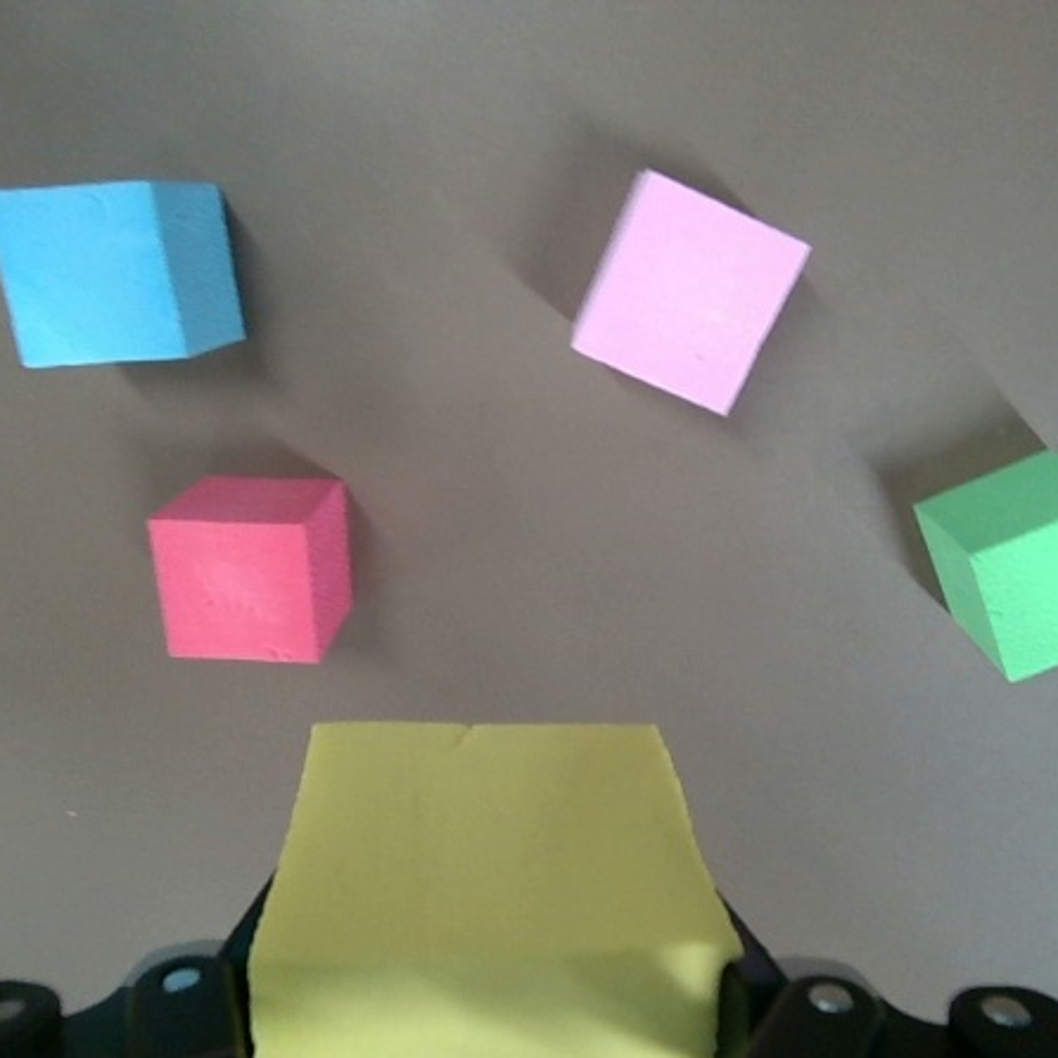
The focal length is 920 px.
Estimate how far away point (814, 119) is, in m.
0.344
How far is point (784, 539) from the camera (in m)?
0.408
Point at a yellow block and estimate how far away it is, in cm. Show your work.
Pixel: (492, 947)
Endpoints: (259, 931), (731, 931)
Span in the image = 731 - 259 = 472 px
True span: about 6.2 cm
Depth = focal length * true span / span in the image = 920 * 6.2 / 472 = 12.1 cm
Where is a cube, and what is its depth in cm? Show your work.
Pixel: (117, 273)
Endpoints: (1, 279), (230, 266)
Span in the image = sqrt((230 - 1)^2 + (279 - 266)^2) = 229 px
True span: about 8.1 cm
Depth = focal length * true span / span in the image = 920 * 8.1 / 229 = 32.5 cm
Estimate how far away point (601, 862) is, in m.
0.127
